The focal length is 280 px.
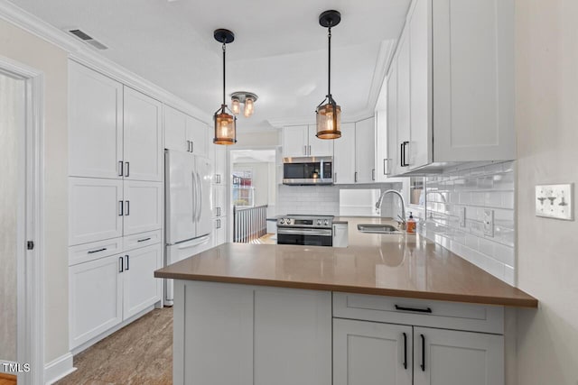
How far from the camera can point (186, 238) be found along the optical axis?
343 cm

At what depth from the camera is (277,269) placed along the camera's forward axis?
4.60ft

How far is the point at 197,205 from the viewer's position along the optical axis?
3.60m

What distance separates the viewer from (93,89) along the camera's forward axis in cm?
232

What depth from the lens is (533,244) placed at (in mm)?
1022

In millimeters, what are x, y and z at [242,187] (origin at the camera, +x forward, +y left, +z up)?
(9062, 1490, 145)

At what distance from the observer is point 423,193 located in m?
2.34

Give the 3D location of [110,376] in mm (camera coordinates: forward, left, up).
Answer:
(2018, 1272, -1314)

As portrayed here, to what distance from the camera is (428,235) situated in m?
2.25

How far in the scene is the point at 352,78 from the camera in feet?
9.05

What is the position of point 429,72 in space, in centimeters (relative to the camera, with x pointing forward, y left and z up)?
(118, -59, 50)

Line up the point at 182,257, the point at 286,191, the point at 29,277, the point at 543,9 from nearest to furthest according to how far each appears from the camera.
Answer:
1. the point at 543,9
2. the point at 29,277
3. the point at 182,257
4. the point at 286,191

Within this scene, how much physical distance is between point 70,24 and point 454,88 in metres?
2.34

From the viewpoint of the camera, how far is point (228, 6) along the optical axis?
58.7 inches

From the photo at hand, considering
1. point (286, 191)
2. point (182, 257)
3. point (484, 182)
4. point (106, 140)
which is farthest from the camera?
point (286, 191)

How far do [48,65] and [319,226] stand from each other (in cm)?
302

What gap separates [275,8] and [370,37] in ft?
2.13

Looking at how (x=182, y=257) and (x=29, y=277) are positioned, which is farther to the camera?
(x=182, y=257)

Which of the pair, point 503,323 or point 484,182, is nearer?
point 503,323

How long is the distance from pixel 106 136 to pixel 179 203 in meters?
1.11

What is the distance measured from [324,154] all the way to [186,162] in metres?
1.91

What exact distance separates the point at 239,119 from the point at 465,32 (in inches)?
138

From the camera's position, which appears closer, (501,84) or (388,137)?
(501,84)
